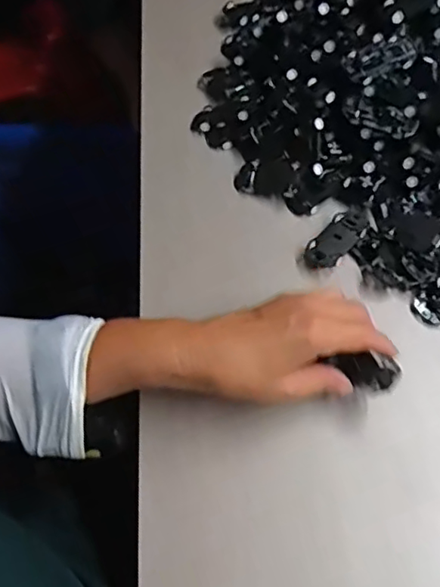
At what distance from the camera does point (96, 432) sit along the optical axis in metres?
0.411

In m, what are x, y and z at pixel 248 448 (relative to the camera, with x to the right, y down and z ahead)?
(0.021, 0.112, 0.405)

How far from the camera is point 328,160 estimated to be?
20.93 inches

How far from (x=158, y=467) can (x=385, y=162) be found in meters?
0.329

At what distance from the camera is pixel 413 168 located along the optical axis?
19.93 inches

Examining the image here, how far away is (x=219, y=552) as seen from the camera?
0.393 metres

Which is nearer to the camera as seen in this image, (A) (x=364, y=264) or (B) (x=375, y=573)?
(B) (x=375, y=573)

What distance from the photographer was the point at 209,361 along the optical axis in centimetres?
37.3

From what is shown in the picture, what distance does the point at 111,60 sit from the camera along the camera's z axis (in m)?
0.988

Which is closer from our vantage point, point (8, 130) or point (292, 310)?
point (292, 310)

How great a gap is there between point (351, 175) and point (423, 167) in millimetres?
62

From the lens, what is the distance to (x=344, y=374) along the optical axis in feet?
1.382

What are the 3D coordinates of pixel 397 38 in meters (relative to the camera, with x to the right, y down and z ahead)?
(0.154, -0.219, 0.518)

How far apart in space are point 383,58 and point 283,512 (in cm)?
38.3

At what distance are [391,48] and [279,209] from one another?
0.541 ft

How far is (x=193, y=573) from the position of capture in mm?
388

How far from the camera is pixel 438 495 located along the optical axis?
15.42 inches

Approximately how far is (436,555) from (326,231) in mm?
276

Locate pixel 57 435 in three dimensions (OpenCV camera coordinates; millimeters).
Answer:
(-116, 102, 407)

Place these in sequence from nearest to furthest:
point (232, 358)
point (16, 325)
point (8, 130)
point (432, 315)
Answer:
point (232, 358)
point (16, 325)
point (432, 315)
point (8, 130)

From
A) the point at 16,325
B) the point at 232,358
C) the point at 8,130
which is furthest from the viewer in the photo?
the point at 8,130

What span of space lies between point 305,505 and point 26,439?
0.674ft

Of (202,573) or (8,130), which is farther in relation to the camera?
(8,130)
